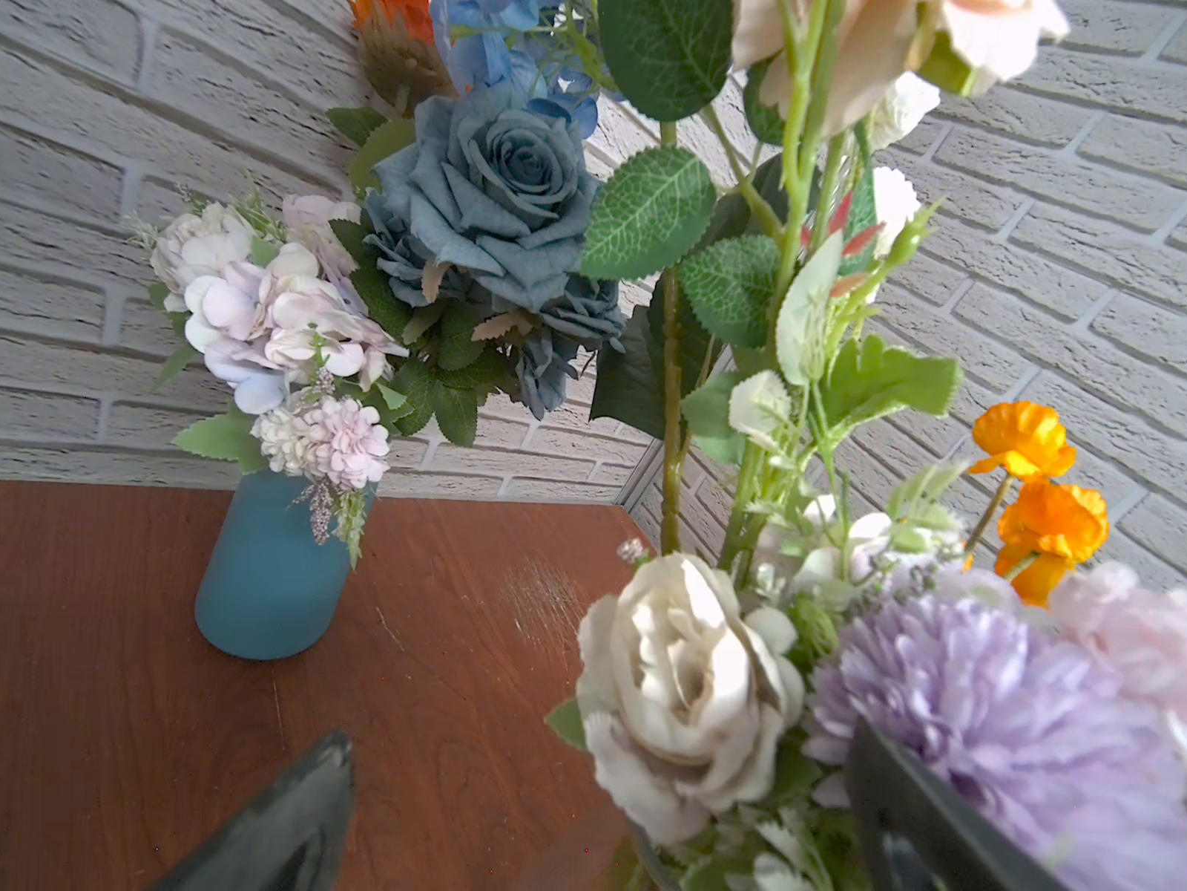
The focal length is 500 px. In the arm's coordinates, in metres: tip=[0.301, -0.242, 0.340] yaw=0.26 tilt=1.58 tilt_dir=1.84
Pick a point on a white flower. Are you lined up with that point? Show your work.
White flower: at (202, 243)
Going straight down, the gripper lands: below the image
Offset right in the image ≈ -0.199 m
Offset up in the image ≈ 0.196 m
Image right, in the arm's axes = (cos(yaw), sin(yaw)) = (cos(0.26), sin(0.26)) = (0.966, 0.257)
Image up, in the arm's axes = (-sin(yaw), cos(yaw)) = (-0.257, 0.966)
Move = offset right × image right + offset up × image up = -0.199 × (0.966, 0.257) + 0.196 × (-0.257, 0.966) = (-0.243, 0.138) m
Goal = tip + move = (0.301, -0.242) + (-0.243, 0.138) = (0.058, -0.104) m
Distance to move = √((-0.243)² + 0.138²) = 0.279 m
Lined up (within 0.02 m)? 0.279 ≥ 0.02, so no
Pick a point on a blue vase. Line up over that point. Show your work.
Blue vase: at (276, 577)
Going straight down, the gripper lands: below the image
Offset right in the image ≈ -0.136 m
Offset up in the image ≈ 0.232 m
Image right, in the arm's axes = (cos(yaw), sin(yaw)) = (cos(0.26), sin(0.26)) = (0.966, 0.257)
Image up, in the arm's axes = (-sin(yaw), cos(yaw)) = (-0.257, 0.966)
Move = offset right × image right + offset up × image up = -0.136 × (0.966, 0.257) + 0.232 × (-0.257, 0.966) = (-0.191, 0.189) m
Goal = tip + move = (0.301, -0.242) + (-0.191, 0.189) = (0.110, -0.053) m
Distance to move = √((-0.191)² + 0.189²) = 0.269 m
Lined up already (within 0.02 m)? 0.269 ≥ 0.02, so no
